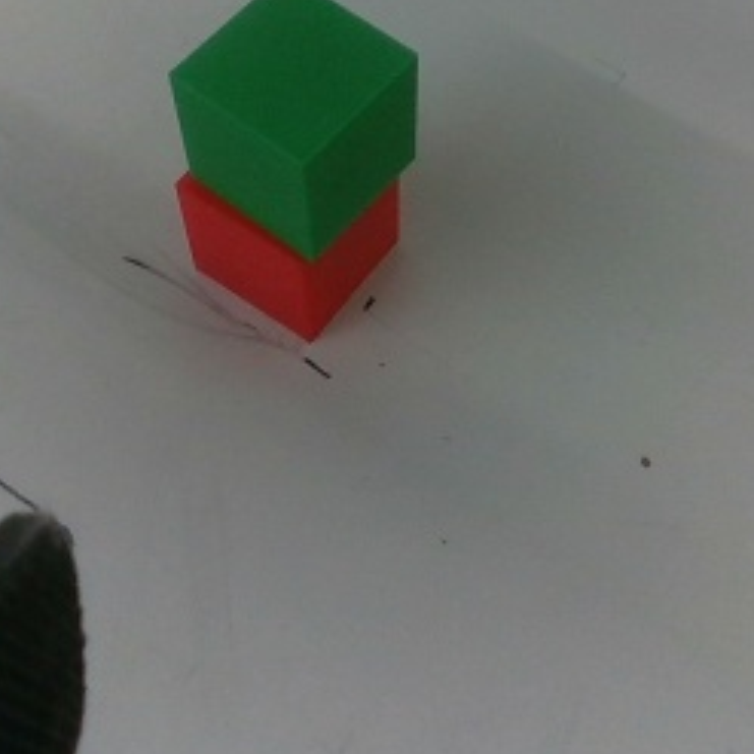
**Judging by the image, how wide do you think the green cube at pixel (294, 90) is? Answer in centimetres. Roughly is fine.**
7 cm

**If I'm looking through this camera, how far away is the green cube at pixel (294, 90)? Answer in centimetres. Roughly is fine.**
37 cm

